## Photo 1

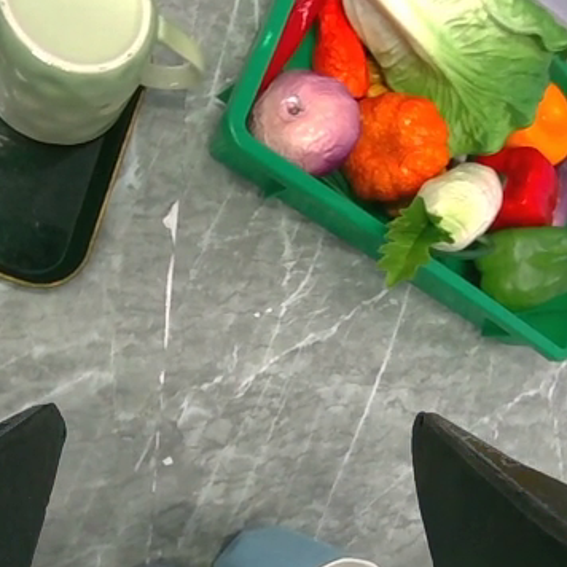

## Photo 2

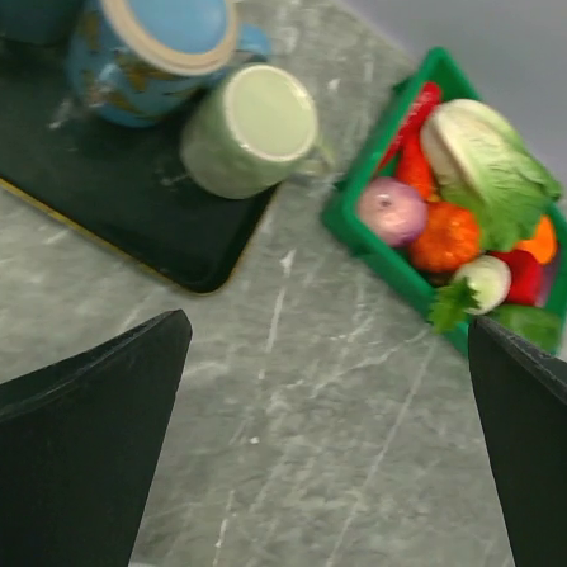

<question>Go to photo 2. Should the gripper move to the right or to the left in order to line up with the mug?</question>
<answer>left</answer>
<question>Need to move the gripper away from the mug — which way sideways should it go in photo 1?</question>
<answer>right</answer>
